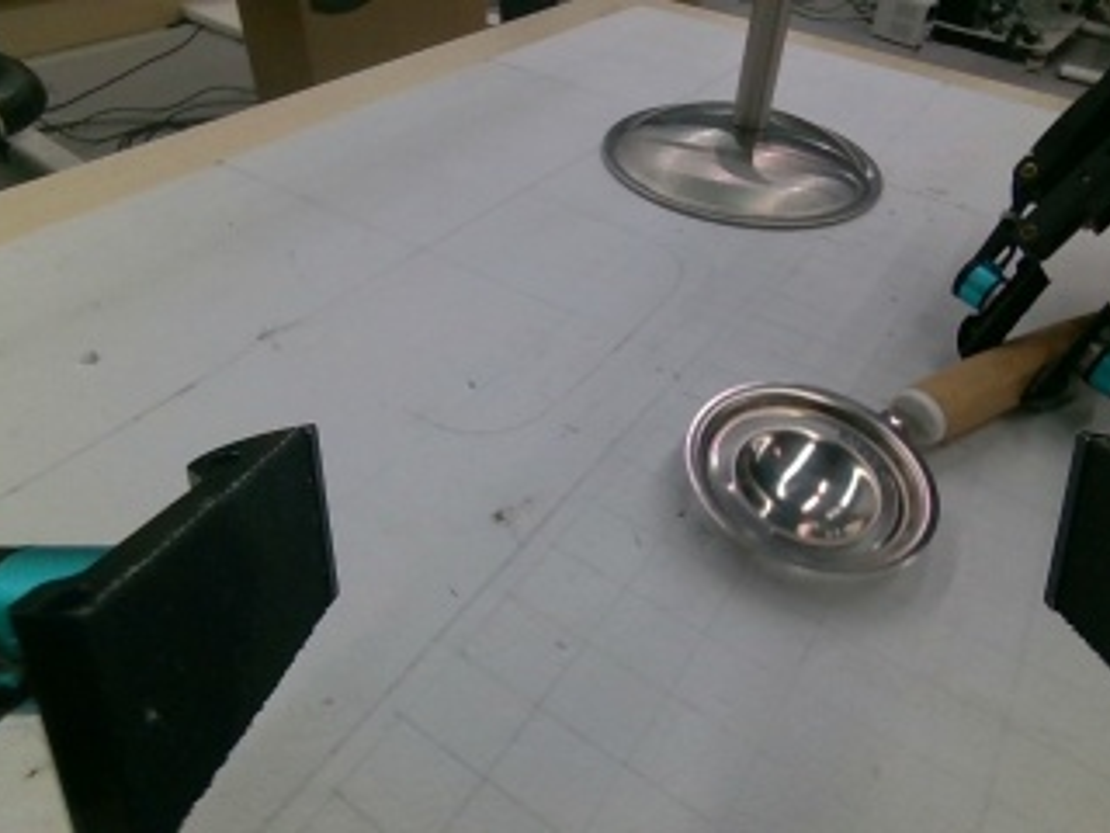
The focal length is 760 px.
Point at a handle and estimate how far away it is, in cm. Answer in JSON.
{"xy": [969, 393], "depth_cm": 24.5}
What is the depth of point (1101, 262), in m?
0.355
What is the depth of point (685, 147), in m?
0.399
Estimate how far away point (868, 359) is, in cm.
28.2
